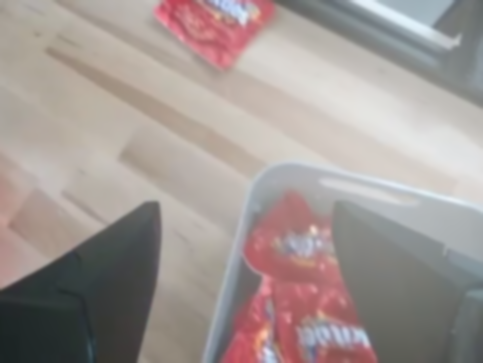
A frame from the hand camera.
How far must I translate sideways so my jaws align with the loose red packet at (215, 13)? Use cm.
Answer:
1.2 centimetres to the left.
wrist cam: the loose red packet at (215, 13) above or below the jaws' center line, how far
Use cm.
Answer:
5.2 centimetres up.
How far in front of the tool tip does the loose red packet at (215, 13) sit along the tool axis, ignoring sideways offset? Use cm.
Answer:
24.2 centimetres.
